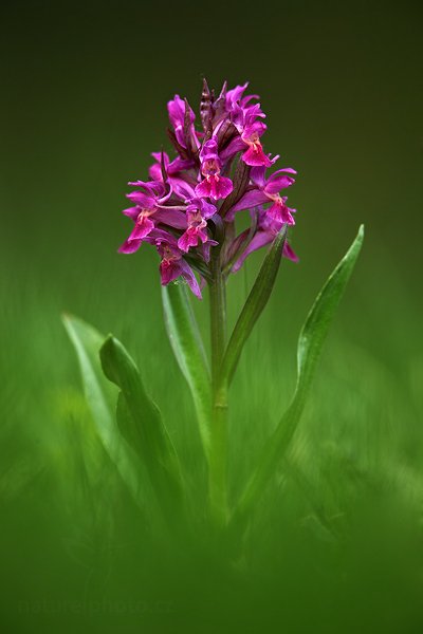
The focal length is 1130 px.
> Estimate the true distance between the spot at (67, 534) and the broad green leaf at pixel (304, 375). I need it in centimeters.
11.1 cm.
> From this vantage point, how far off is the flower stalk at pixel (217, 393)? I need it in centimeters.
39.0 cm.
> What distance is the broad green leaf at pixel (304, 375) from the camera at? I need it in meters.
0.390 m.
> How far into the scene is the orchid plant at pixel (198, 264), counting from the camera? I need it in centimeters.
39.3 cm.
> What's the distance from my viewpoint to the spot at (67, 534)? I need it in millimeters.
318 mm.
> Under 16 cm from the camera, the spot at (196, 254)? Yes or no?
No.
